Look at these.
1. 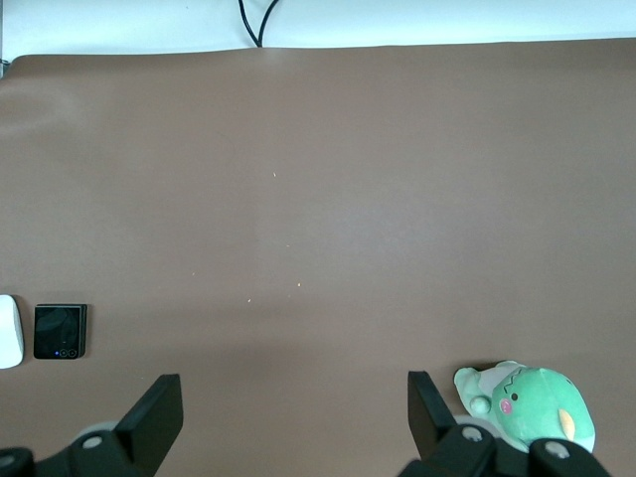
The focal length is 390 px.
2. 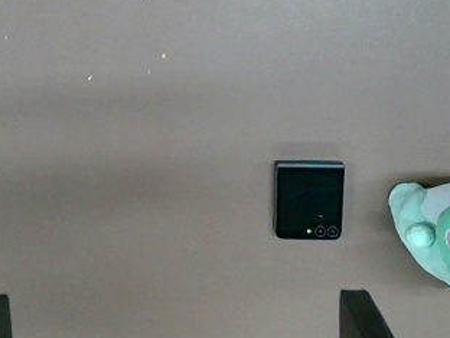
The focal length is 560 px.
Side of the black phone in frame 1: left.
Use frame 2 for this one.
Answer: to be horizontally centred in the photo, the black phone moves left.
